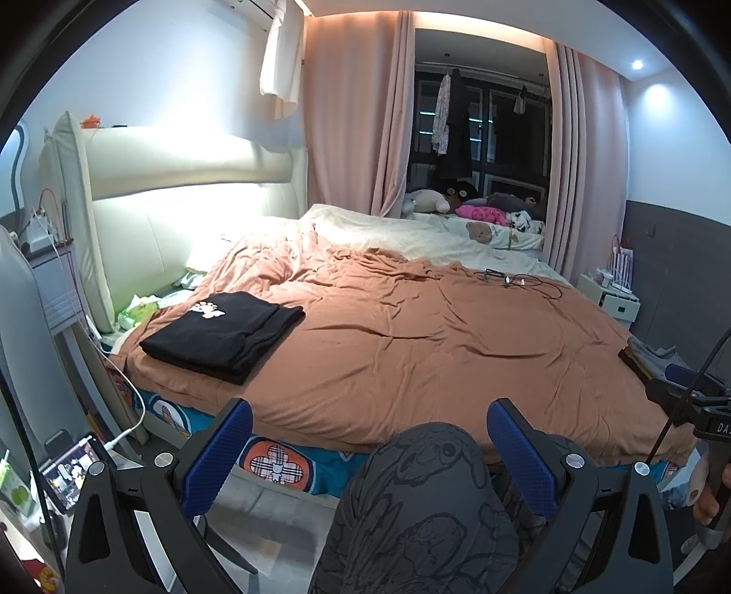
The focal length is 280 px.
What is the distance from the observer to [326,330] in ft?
2.21

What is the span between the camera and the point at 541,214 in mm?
1889

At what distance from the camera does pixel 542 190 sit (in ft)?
7.47

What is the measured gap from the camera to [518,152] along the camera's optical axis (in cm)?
219.8

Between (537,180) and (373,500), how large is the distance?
3066 mm

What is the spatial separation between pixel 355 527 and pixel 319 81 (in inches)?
90.00

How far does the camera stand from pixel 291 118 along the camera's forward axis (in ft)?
5.14

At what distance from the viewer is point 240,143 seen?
3.720 feet

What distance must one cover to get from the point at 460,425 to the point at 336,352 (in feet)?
0.96

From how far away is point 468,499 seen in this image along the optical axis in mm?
227

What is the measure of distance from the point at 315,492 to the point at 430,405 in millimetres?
301

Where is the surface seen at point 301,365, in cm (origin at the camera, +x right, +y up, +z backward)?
(-12.7, -9.6, -53.1)

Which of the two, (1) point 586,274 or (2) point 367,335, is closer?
(2) point 367,335

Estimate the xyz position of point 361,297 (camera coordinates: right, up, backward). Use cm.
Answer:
(-1.9, 5.8, -88.5)

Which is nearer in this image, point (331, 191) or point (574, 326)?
point (574, 326)

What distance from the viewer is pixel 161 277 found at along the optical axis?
31.60 inches

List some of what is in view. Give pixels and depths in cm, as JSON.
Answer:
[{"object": "orange-brown quilt", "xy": [411, 338], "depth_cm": 66.5}]

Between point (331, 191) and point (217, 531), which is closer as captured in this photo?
point (217, 531)
